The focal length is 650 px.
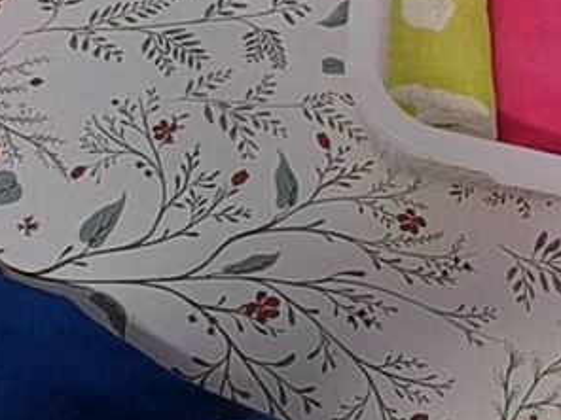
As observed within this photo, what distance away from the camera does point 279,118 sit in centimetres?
34.7

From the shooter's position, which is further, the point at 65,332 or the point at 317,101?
the point at 317,101

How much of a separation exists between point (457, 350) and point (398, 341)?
0.031 metres

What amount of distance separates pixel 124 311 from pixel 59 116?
0.112 m

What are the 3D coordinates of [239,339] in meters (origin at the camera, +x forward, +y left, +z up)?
(0.305, 0.020, -0.062)

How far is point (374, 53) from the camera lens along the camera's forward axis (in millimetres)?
244

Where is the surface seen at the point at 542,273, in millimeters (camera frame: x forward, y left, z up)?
(335, -144, -36)

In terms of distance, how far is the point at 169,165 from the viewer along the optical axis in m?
0.331

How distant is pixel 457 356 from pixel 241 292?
0.113 m

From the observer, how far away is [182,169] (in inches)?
13.01

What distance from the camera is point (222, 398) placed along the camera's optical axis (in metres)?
0.287

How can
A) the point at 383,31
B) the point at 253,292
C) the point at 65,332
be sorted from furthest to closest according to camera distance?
1. the point at 253,292
2. the point at 65,332
3. the point at 383,31

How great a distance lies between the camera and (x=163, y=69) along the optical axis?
0.349m

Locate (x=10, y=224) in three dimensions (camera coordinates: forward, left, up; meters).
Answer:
(0.310, 0.137, -0.009)

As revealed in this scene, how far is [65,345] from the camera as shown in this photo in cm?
28.2

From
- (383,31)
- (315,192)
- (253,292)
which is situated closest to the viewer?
(383,31)

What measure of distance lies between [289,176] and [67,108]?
12.6 centimetres

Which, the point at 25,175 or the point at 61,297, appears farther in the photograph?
the point at 25,175

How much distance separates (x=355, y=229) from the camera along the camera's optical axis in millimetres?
330

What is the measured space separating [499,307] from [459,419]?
0.063 metres

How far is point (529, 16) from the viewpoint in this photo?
31.2cm

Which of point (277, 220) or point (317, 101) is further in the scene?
point (317, 101)

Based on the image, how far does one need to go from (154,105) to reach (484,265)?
197 mm
